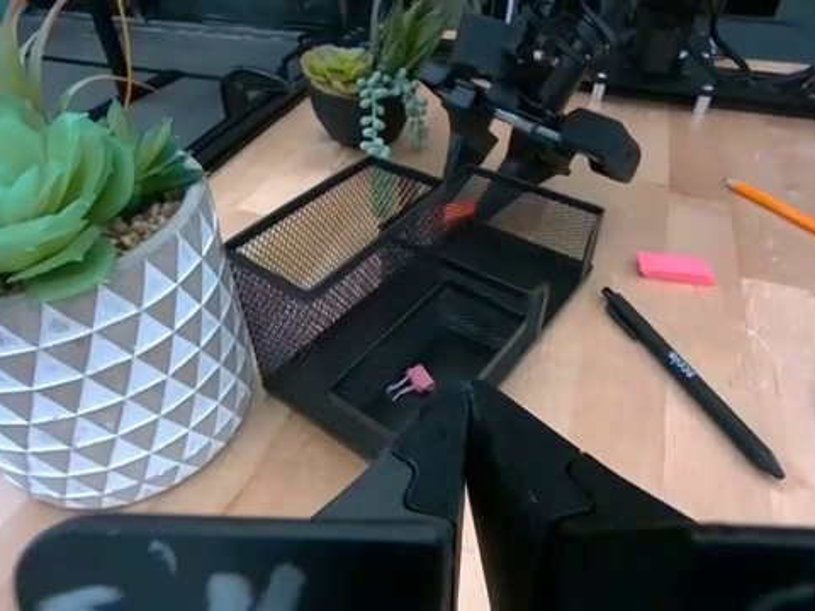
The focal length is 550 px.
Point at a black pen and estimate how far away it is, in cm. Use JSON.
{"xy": [623, 314], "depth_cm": 33.7}
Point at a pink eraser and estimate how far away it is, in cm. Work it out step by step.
Pixel: (673, 269)
Opposite edges: (638, 263), (712, 272)
Size in pixels = √((712 - 638)² + (272 - 263)²) = 75 px
Physical size ≈ 4.8 cm
Distance from the camera = focal length × physical size / size in pixels = 550 × 4.8 / 75 = 35.2 cm
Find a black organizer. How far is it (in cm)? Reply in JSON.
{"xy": [394, 279], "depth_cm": 32.4}
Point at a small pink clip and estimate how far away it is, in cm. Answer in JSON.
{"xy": [416, 382], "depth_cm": 29.6}
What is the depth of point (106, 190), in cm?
19.0
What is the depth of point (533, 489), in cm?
6.4
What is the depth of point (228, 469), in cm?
26.9
